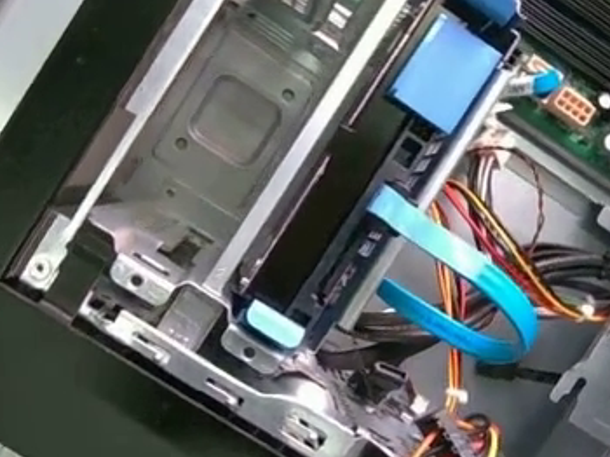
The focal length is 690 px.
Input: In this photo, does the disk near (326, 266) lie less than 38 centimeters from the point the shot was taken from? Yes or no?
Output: yes
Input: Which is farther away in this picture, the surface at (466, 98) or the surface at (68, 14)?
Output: Out of the surface at (466, 98) and the surface at (68, 14), the one further from the camera is the surface at (68, 14).
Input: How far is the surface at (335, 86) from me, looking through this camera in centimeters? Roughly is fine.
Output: From the viewpoint of this photo, the surface at (335, 86) is 19 centimeters away.
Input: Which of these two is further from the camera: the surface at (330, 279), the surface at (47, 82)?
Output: Between the surface at (330, 279) and the surface at (47, 82), the greater distance from the camera belongs to the surface at (330, 279).
